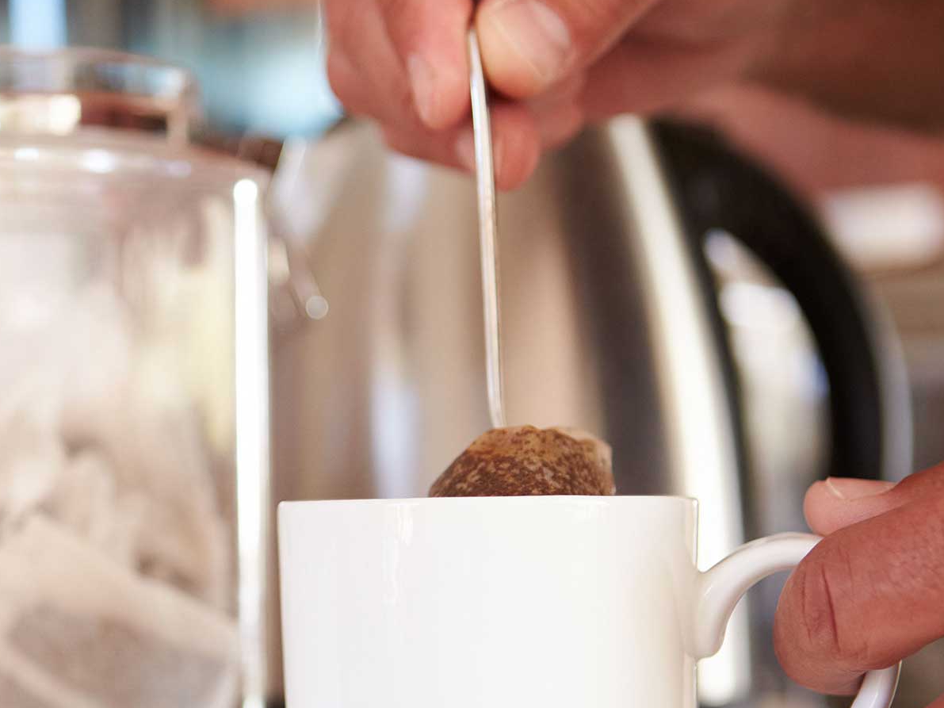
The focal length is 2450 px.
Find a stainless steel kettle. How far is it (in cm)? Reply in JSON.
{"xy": [572, 346], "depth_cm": 65.4}
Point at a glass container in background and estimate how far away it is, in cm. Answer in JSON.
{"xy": [51, 492], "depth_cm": 55.8}
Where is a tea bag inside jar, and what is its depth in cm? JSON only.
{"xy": [77, 656], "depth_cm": 56.1}
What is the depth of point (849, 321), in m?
0.732
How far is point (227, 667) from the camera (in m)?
0.580
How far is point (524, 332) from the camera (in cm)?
65.3
